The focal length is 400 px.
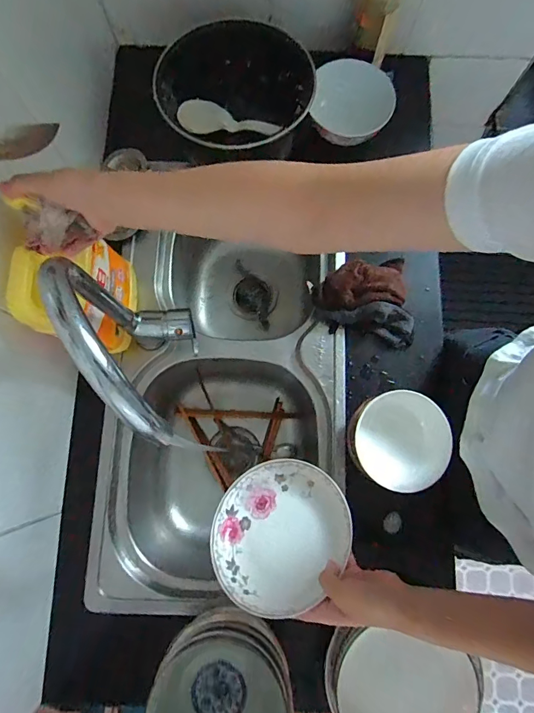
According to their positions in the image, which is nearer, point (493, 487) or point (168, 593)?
point (493, 487)

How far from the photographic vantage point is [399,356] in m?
0.650

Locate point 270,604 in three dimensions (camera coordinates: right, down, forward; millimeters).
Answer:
(3, 274, 445)

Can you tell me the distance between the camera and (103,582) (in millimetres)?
582

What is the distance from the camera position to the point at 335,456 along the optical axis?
0.628 meters

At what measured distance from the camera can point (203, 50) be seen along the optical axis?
642mm

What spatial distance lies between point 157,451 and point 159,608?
11.86 inches

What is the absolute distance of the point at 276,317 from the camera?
833 millimetres

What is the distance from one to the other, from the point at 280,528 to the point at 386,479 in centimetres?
14.9

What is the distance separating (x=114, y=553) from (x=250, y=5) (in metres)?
0.972

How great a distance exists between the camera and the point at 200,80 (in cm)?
66.3

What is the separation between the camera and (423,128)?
2.420ft

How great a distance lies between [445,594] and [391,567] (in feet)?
0.529

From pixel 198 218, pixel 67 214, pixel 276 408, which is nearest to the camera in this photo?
pixel 198 218

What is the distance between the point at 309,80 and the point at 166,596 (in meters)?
0.824

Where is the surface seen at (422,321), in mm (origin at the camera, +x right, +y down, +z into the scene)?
(250, -56, 647)

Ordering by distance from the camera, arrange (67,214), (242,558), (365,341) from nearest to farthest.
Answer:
(67,214) < (242,558) < (365,341)

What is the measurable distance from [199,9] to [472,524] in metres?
0.992

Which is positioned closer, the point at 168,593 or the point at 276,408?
the point at 168,593

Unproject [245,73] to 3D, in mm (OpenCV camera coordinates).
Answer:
(-35, -463, 660)

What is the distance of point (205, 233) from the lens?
388 millimetres

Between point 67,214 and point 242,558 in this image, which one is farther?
point 242,558

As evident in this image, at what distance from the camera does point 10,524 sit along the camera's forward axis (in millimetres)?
487
